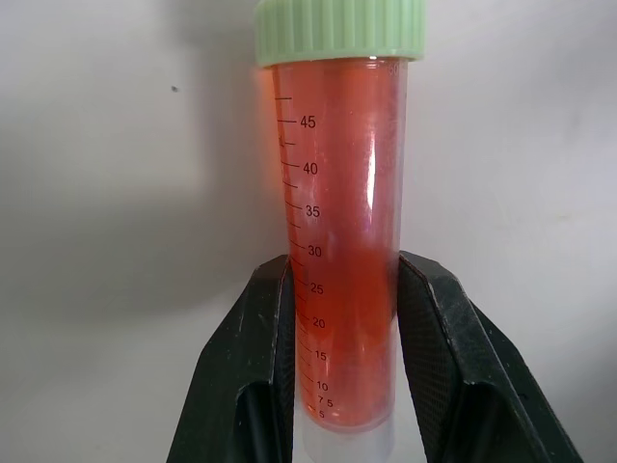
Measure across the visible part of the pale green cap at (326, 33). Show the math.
Physical span ≈ 3.4 cm
Edges: (256, 33), (423, 33)
Span in pixels = 423 - 256 = 167 px
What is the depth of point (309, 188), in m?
0.085
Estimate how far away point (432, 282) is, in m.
0.081
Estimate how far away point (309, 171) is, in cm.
8.3
